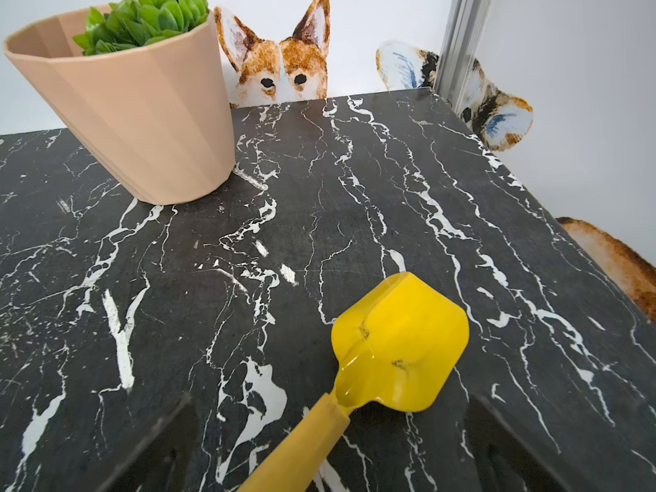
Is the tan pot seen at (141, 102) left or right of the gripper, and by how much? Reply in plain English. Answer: Maybe 13.0 cm to the left.
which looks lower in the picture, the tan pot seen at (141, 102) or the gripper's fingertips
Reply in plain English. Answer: In the picture, the gripper's fingertips appear lower than the tan pot seen at (141, 102).
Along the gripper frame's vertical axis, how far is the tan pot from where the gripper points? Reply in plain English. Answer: 8.5 cm up in the wrist view.
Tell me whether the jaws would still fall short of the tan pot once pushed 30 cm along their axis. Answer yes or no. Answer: no
